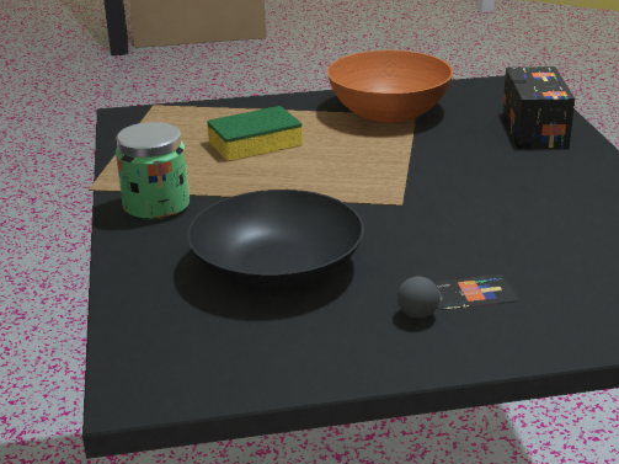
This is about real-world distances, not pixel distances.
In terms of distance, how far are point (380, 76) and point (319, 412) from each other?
762 mm

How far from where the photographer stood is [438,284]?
3.454 feet

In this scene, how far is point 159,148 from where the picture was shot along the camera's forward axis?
3.779 feet

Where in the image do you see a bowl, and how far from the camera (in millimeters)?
[389,79], 1526 millimeters

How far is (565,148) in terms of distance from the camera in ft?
4.43

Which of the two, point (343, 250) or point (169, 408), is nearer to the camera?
point (169, 408)

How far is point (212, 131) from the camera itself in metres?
1.36

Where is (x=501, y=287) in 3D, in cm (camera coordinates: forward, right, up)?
(104.5, 20.5, -5.9)

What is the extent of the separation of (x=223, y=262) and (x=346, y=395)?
261 mm

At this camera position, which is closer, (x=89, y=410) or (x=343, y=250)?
(x=89, y=410)

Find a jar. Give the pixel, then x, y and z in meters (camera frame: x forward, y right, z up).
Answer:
[151, 170], at (1.158, -0.184, 0.072)

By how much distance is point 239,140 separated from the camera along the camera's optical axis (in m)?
1.33

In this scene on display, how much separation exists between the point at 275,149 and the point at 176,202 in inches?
8.54

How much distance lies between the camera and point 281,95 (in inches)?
61.11

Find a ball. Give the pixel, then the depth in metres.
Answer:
(417,297), 0.973 metres

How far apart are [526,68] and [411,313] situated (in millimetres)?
580

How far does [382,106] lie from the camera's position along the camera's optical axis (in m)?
1.38

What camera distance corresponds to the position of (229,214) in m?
1.14

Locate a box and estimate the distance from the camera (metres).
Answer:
[538, 107], 1.322 metres

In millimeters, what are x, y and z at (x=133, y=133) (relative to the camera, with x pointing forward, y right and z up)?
(1181, -210, 117)
